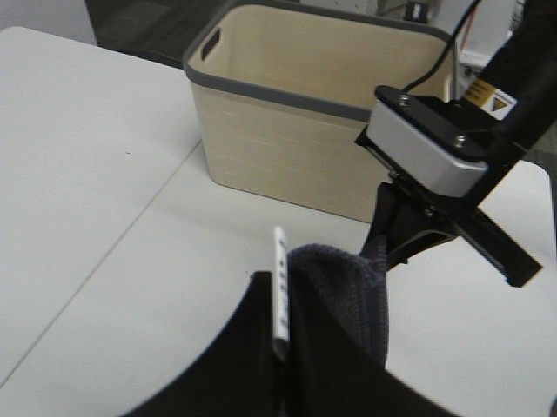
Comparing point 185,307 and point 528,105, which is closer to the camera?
point 528,105

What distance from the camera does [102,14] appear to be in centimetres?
271.3

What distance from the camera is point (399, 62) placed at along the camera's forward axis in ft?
2.323

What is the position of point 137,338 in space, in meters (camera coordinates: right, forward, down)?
(-0.169, 0.524, 0.181)

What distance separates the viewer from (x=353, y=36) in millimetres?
704

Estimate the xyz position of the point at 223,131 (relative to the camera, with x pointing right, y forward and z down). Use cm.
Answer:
(-7.6, 60.9, -8.3)

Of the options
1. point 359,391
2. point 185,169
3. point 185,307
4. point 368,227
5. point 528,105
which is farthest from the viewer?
point 185,169

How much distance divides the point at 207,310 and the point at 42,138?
1.512 feet

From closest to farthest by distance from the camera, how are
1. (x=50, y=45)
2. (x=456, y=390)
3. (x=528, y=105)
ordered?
(x=528, y=105), (x=456, y=390), (x=50, y=45)

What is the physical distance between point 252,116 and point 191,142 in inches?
9.54

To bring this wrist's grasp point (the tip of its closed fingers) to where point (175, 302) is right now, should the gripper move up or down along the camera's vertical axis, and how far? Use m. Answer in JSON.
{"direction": "down", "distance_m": 0.115}

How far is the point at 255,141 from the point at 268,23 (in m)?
0.248

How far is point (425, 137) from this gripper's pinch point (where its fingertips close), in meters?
0.215

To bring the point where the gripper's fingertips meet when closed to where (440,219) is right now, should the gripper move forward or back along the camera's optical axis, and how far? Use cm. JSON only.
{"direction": "forward", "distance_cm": 20.3}

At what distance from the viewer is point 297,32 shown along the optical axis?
72.6 cm

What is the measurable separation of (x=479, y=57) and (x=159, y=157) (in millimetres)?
1924

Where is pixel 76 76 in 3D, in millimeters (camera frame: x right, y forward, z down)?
(-419, 905, -238)

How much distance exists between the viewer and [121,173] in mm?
716

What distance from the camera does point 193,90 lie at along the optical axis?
0.573 m

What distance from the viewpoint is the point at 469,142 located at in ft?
0.950

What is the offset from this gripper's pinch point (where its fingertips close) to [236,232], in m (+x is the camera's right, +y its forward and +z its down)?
(-0.060, 0.521, 0.032)

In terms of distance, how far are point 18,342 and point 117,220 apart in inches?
7.96

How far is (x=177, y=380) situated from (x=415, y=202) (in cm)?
30.3

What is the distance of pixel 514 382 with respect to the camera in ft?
1.661

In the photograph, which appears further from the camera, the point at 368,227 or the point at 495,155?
the point at 368,227

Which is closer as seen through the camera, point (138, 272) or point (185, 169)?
point (138, 272)

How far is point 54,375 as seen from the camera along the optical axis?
490 mm
